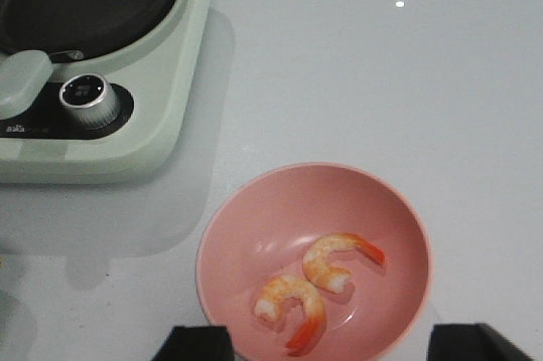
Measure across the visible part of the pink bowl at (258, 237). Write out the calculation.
Real size ≈ 13.3 cm
Edges: (242, 188), (387, 350)
Apparent size = √((387 - 242)² + (350 - 188)²) = 217 px
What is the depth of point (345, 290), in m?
0.333
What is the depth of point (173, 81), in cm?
35.9
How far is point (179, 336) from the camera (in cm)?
10.1
